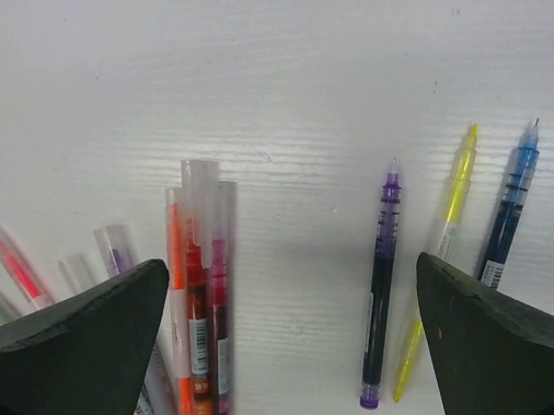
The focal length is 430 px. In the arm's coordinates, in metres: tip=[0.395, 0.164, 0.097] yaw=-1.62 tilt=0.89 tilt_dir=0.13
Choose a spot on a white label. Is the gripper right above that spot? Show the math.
White label: pixel (197, 325)
Where the gripper would land: (325, 248)
Error right in the image ~ -0.068 m
Error up in the image ~ -0.041 m
Image right, in the arm's axes = (cos(yaw), sin(yaw)) = (cos(-1.62), sin(-1.62)) = (-0.049, -0.999)
Image up, in the arm's axes = (-sin(yaw), cos(yaw)) = (0.999, -0.049)
Move = error right * image right + error up * image up = -0.068 * (-0.049, -0.999) + (-0.041) * (0.999, -0.049) = (-0.038, 0.070) m
Target = tip + move = (0.395, 0.164) + (-0.038, 0.070) = (0.357, 0.234) m
Distance to move = sqrt((-0.038)**2 + 0.070**2) = 0.080 m
Lined up (within 0.02 m)? 0.080 >= 0.02, so no
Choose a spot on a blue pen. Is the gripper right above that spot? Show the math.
Blue pen: pixel (518, 183)
Where the gripper would land: (325, 248)
Error right in the image ~ 0.089 m
Error up in the image ~ 0.030 m
Image right, in the arm's axes = (cos(yaw), sin(yaw)) = (cos(-1.62), sin(-1.62)) = (-0.049, -0.999)
Image up, in the arm's axes = (-sin(yaw), cos(yaw)) = (0.999, -0.049)
Move = error right * image right + error up * image up = 0.089 * (-0.049, -0.999) + 0.030 * (0.999, -0.049) = (0.026, -0.090) m
Target = tip + move = (0.395, 0.164) + (0.026, -0.090) = (0.421, 0.074) m
Distance to move = sqrt(0.026**2 + (-0.090)**2) = 0.094 m
Lined up (within 0.02 m)? 0.094 >= 0.02, so no
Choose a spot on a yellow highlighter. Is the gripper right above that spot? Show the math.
Yellow highlighter: pixel (468, 153)
Where the gripper would land: (325, 248)
Error right in the image ~ 0.068 m
Error up in the image ~ 0.044 m
Image right, in the arm's axes = (cos(yaw), sin(yaw)) = (cos(-1.62), sin(-1.62)) = (-0.049, -0.999)
Image up, in the arm's axes = (-sin(yaw), cos(yaw)) = (0.999, -0.049)
Move = error right * image right + error up * image up = 0.068 * (-0.049, -0.999) + 0.044 * (0.999, -0.049) = (0.041, -0.070) m
Target = tip + move = (0.395, 0.164) + (0.041, -0.070) = (0.436, 0.094) m
Distance to move = sqrt(0.041**2 + (-0.070)**2) = 0.081 m
Lined up (within 0.02 m)? 0.081 >= 0.02, so no
